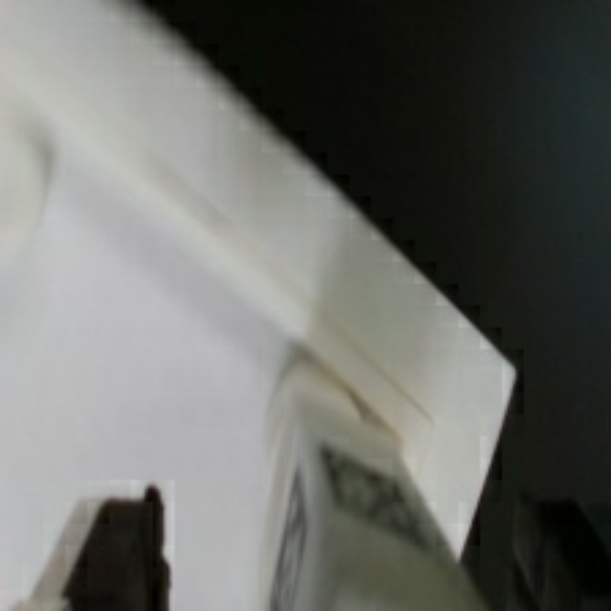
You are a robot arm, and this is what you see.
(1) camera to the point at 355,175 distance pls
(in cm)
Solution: It's roughly 15 centimeters from the lens.
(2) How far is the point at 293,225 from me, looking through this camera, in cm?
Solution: It's roughly 12 centimeters from the lens.
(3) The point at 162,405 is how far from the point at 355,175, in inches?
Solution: About 3 inches.
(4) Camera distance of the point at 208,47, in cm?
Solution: About 14 centimeters from the camera.
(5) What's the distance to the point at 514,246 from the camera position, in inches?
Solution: The point at 514,246 sits about 6 inches away.
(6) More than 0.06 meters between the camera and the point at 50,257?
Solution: yes
